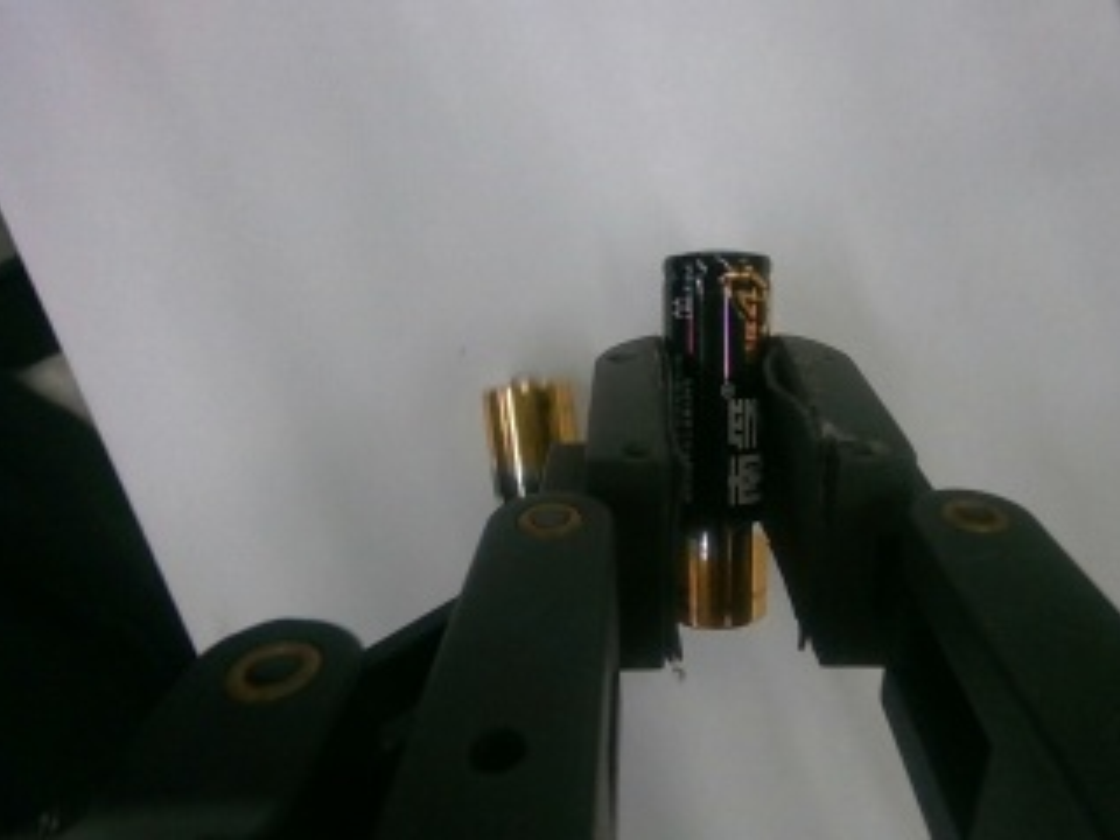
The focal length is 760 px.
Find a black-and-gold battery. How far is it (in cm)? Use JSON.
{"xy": [715, 288], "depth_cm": 9.1}
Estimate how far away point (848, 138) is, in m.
0.123
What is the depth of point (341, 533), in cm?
13.4
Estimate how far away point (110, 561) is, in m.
0.181
